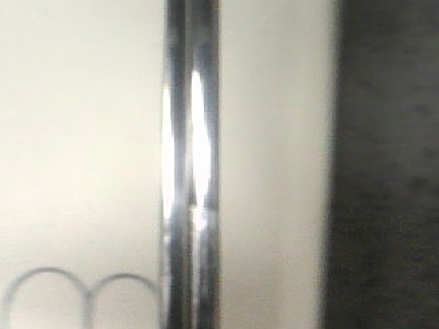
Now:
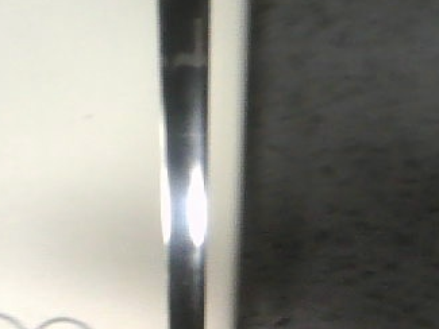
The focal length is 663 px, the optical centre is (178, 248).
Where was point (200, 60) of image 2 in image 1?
moved
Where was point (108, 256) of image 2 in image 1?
hidden
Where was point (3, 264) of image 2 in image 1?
[61, 214]
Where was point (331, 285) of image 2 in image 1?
[429, 240]
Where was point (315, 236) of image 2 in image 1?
[413, 185]
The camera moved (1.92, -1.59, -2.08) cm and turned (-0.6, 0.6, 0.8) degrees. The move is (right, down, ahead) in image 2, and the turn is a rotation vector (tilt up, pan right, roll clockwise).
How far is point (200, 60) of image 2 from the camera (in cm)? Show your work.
In image 1: it moved, so can't triangulate
Depth by eye ≈ 8.0 cm
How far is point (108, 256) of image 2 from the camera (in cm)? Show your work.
In image 1: hidden, so can't triangulate
Depth by eye ≈ 20.1 cm
